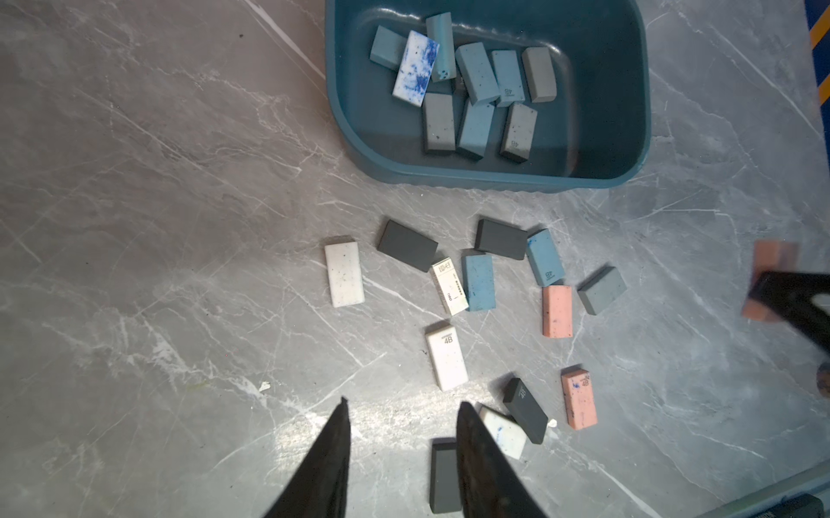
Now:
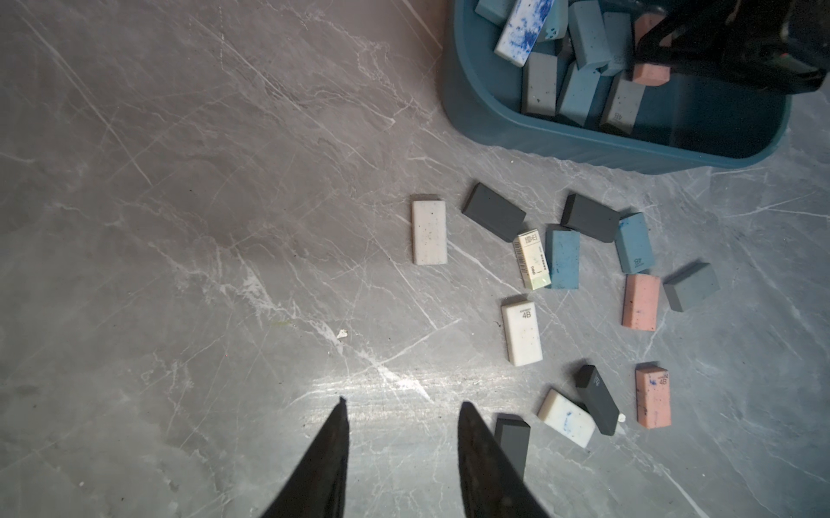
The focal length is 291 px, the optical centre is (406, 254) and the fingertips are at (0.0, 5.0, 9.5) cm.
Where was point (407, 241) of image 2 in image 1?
[324, 284]
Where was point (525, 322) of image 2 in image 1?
[448, 347]
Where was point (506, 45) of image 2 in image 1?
[401, 90]
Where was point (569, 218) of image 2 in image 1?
[480, 242]
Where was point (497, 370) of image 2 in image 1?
[427, 397]
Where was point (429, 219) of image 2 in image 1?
[342, 261]
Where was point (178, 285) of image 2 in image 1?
[79, 362]
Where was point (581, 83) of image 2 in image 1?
[477, 117]
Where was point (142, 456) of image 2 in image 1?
out of view
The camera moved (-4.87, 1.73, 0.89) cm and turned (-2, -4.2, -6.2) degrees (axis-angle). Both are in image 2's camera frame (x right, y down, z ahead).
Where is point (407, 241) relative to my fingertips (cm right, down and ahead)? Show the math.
Match in image 1: (324, 284)
Lens distortion: small
With the camera's turn undone = (324, 284) rotated by (2, 4.2, 6.2) degrees = (345, 266)
Shift in x = 345 - 407 = -62 px
Pixels from centre = 345 - 406 = -61 px
Depth = (focal length × move right - pixels from centre × move ahead) / shift = (291 × (-4.87) - (-61) × 0.89) / (-62) = (-1417.17 - (-54.29)) / (-62) = -1362.88 / (-62) = 22.0 cm
Right of the camera = (x - centre x) × depth / focal length = (407 - 406) × 22.0 / 291 = 0.1 cm
Down from the camera = (y - centre y) × depth / focal length = (241 - 254) × 22.0 / 291 = -1.0 cm
Offset = (right, down, depth) - fingertips = (0.1, -1.0, 22.0) - (0.0, 5.0, 9.5) = (0.1, -6.0, 12.5) cm
Would closing now pinch that exact spot? no
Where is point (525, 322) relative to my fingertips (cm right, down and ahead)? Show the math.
Match in image 1: (448, 347)
Lens distortion: small
With the camera's turn undone = (448, 347) rotated by (2, 4.2, 6.2) degrees = (460, 342)
Shift in x = 460 - 525 = -65 px
Pixels from centre = 460 - 406 = 54 px
Depth = (focal length × move right - pixels from centre × move ahead) / shift = (291 × (-4.87) - 54 × 0.89) / (-65) = (-1417.17 - 48.06) / (-65) = -1465.23 / (-65) = 22.5 cm
Right of the camera ≈ 9.3 cm
Down from the camera ≈ 4.9 cm
Offset = (right, down, depth) - fingertips = (9.3, 4.9, 22.5) - (0.0, 5.0, 9.5) = (9.3, -0.1, 13.0) cm
Would closing now pinch that exact spot? no
